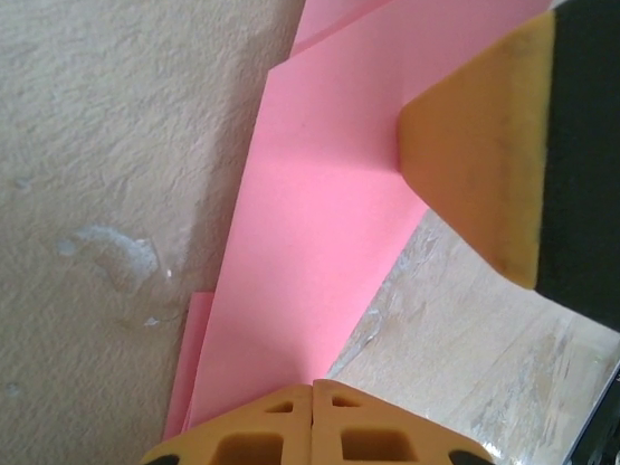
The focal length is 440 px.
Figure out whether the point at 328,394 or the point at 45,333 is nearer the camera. point at 45,333
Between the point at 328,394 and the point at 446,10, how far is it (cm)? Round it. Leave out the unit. 9
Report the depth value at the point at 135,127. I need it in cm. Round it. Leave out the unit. 6
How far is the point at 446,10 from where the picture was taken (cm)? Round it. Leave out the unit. 10
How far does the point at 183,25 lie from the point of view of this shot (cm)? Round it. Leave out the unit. 7
